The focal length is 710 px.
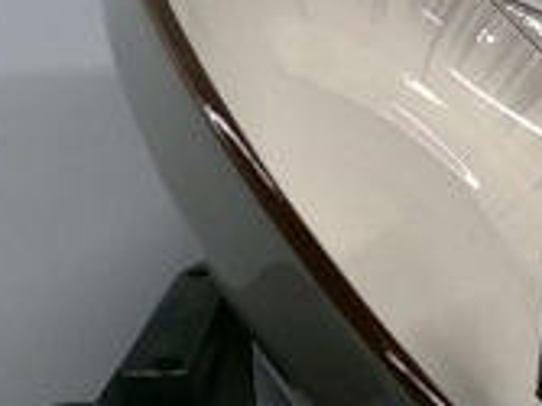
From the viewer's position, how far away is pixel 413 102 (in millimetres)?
215

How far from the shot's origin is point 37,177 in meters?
0.185

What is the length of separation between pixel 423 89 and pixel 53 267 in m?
0.120

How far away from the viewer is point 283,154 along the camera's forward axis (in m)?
0.166

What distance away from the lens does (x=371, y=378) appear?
0.066 meters

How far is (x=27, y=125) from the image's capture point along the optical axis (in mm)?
196

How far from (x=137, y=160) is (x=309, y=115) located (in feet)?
0.163

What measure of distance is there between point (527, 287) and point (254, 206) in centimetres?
14.5

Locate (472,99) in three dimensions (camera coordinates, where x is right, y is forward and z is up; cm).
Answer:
(6.4, 22.2, 3.3)

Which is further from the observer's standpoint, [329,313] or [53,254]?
[53,254]

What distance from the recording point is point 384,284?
161 millimetres

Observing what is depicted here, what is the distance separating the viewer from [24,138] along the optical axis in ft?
0.631

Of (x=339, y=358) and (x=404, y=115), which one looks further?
(x=404, y=115)

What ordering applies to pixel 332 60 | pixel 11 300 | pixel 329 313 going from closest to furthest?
pixel 329 313, pixel 11 300, pixel 332 60

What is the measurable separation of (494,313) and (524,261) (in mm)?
28

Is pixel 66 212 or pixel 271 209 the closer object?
pixel 271 209

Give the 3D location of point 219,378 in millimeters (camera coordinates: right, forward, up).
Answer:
(-6, 83, -21)

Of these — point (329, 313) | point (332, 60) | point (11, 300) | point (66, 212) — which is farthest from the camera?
point (332, 60)

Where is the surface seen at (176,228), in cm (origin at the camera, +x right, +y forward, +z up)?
(-2.4, 18.7, -0.7)

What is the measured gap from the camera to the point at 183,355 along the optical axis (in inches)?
2.94

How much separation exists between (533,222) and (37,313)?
5.59 inches

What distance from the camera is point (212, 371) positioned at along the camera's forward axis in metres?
0.080
